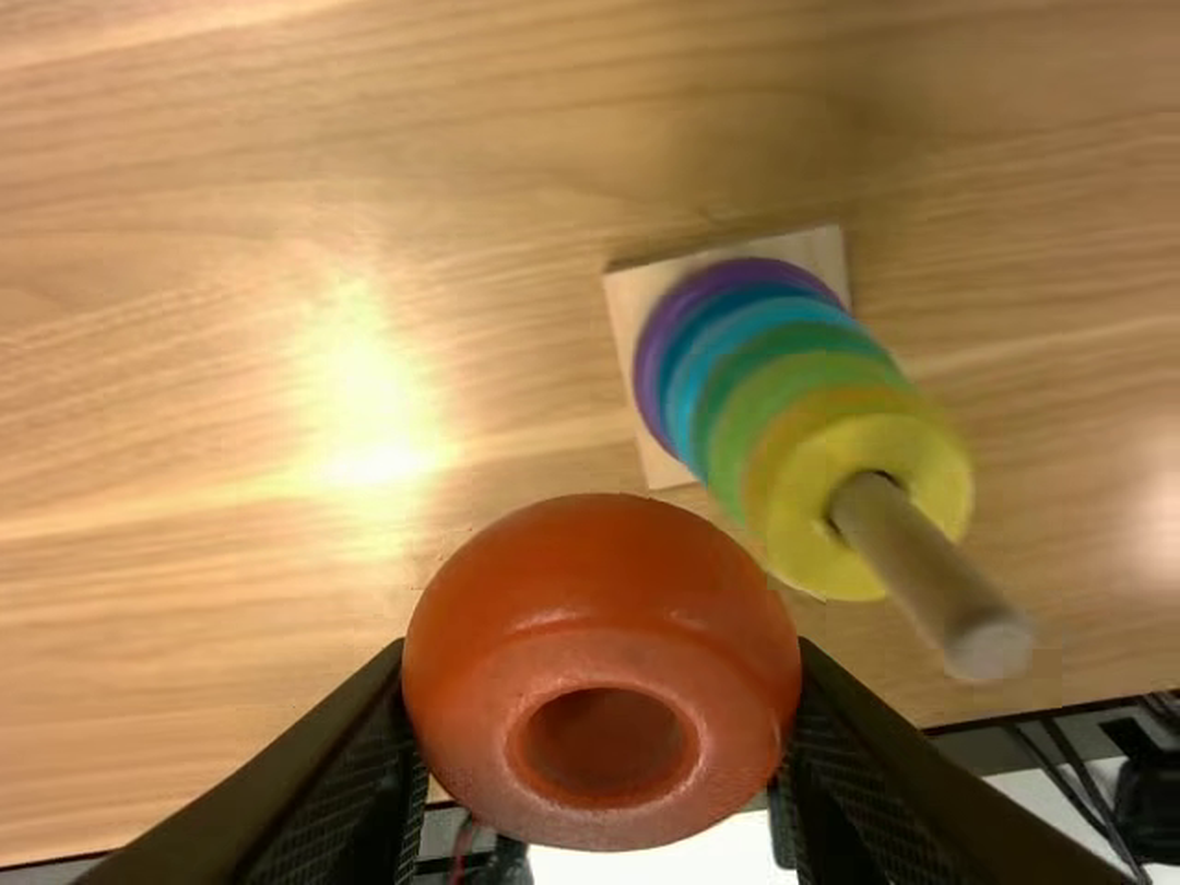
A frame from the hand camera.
### the round wooden peg, width
1.3 centimetres wide.

